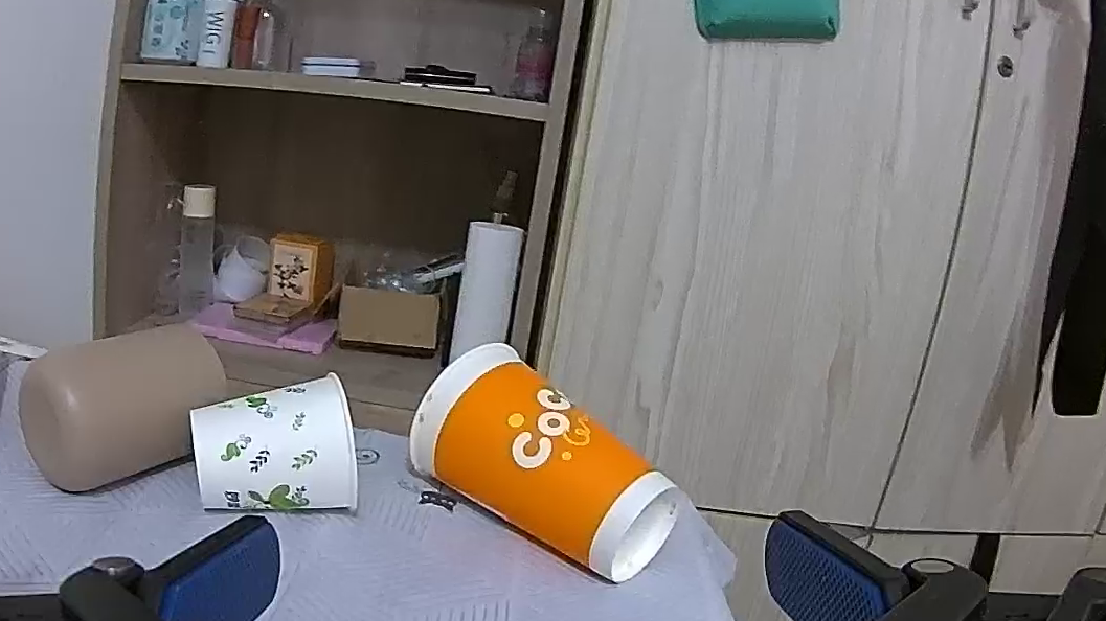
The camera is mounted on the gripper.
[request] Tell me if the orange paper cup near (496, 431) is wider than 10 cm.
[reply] nope
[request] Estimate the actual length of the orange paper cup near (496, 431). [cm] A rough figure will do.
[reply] 15 cm
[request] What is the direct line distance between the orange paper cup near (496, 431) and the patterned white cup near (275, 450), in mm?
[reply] 115 mm
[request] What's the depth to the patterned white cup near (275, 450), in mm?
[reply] 374 mm
